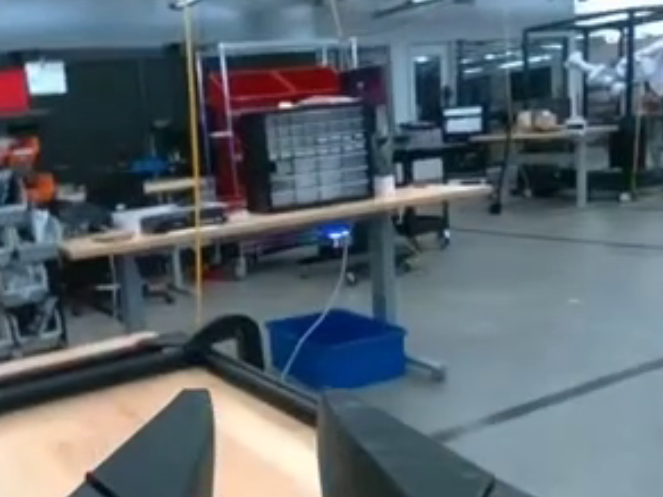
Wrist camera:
Of the two, pixel (287, 223) and pixel (316, 51), the farther is pixel (316, 51).
Of pixel (630, 350) and pixel (591, 473), the lower depth value goes to pixel (591, 473).
The picture puts pixel (564, 318) at a depth of 380 cm.
Going straight from pixel (507, 343) to pixel (132, 400) covers 291 cm.
In camera coordinates, pixel (507, 343) has a depth of 345 cm.
The camera is separated from pixel (132, 400) by 72 cm.
